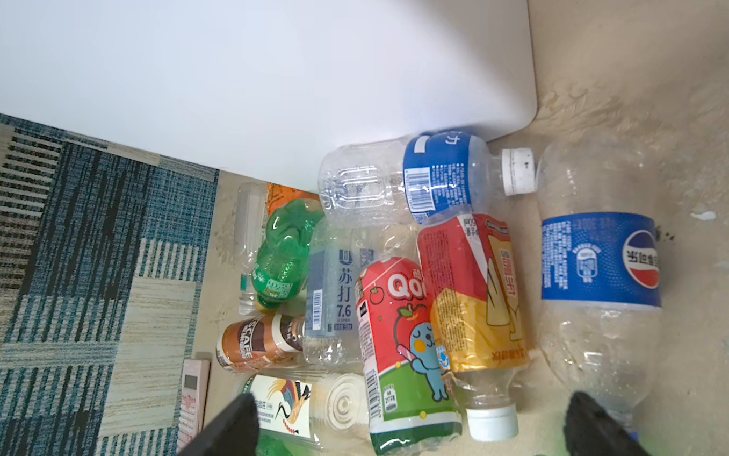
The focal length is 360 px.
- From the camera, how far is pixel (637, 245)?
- 6.3 inches
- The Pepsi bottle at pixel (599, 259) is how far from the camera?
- 6.5 inches
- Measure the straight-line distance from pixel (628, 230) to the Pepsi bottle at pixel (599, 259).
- 0.8 inches
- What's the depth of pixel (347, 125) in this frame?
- 10.6 inches
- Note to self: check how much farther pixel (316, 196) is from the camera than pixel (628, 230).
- 10.7 inches
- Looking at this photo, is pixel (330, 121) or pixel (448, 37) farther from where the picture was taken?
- Pixel (330, 121)
